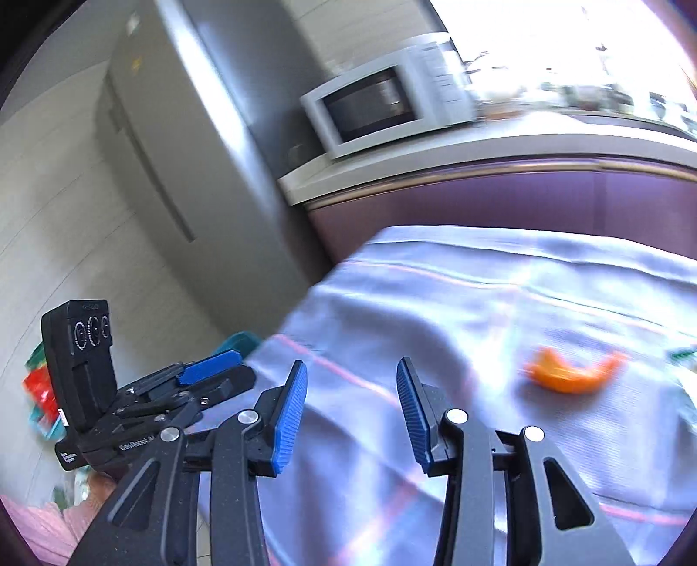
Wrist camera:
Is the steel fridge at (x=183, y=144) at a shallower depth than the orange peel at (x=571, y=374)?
no
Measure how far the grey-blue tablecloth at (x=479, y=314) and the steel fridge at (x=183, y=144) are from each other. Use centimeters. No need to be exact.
approximately 85 cm
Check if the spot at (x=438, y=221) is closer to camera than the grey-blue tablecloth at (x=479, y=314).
no
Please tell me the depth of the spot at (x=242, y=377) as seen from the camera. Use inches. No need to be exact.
approximately 6 in
